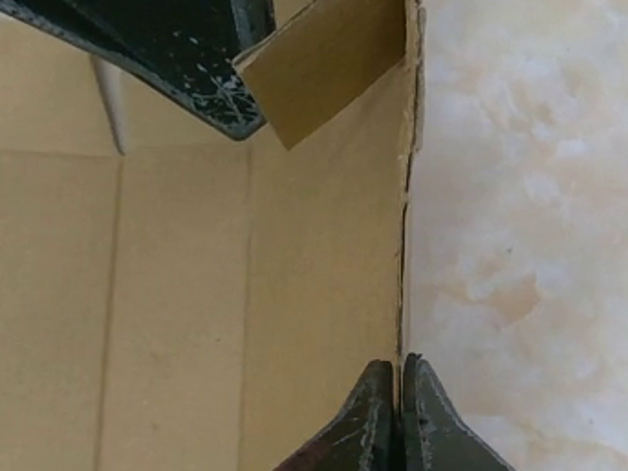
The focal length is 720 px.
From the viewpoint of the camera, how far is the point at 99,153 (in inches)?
10.39

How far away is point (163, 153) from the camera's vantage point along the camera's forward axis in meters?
0.27

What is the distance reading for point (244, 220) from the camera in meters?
0.26

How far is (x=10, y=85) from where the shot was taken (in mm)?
269

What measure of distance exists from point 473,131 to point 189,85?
0.15 metres

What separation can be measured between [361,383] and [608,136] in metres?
0.20

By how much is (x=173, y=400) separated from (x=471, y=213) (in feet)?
0.41

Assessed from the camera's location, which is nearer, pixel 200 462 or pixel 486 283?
pixel 200 462

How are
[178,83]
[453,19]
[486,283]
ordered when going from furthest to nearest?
[453,19] → [486,283] → [178,83]

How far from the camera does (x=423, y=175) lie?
10.67 inches

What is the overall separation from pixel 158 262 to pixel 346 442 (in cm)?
17.0

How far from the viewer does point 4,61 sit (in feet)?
0.89

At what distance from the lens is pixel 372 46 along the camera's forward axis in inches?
5.77

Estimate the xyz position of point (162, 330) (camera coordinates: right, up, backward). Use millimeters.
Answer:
(-51, -33, -251)

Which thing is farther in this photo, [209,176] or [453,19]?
[453,19]

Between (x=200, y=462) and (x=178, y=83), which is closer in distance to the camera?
(x=178, y=83)

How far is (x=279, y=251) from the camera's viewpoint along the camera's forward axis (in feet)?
0.82

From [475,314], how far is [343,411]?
0.517ft

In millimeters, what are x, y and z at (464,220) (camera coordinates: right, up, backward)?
(57, 6, -267)

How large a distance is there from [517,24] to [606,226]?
3.50 inches

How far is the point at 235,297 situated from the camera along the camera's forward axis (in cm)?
25.6

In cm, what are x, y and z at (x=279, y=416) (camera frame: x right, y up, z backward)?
(-1.1, -6.1, -24.4)

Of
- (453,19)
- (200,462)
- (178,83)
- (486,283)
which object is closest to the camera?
(178,83)
